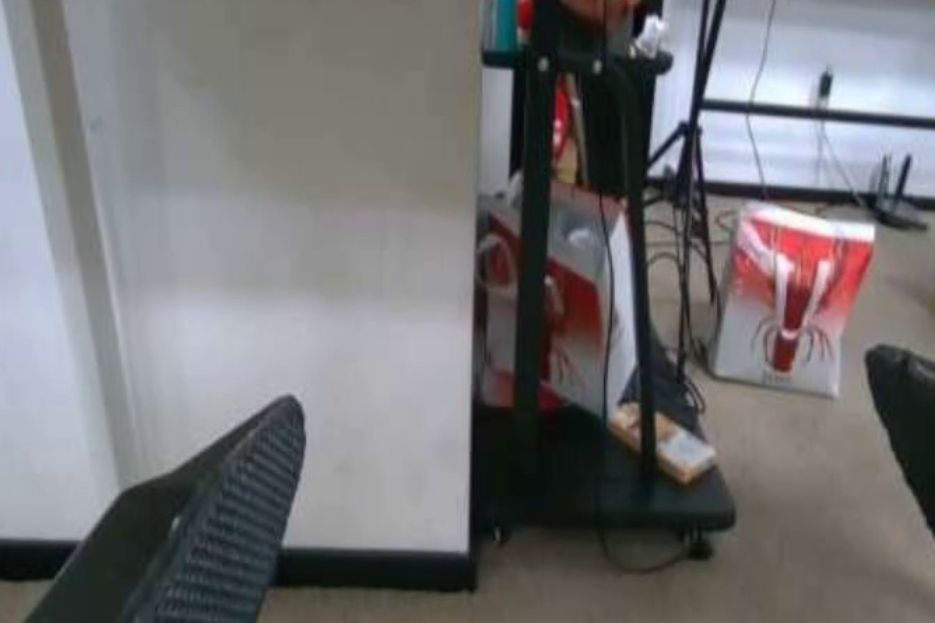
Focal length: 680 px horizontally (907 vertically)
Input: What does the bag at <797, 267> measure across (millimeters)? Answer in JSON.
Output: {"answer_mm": 268}
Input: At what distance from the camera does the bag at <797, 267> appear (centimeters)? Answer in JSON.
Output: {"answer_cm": 146.1}
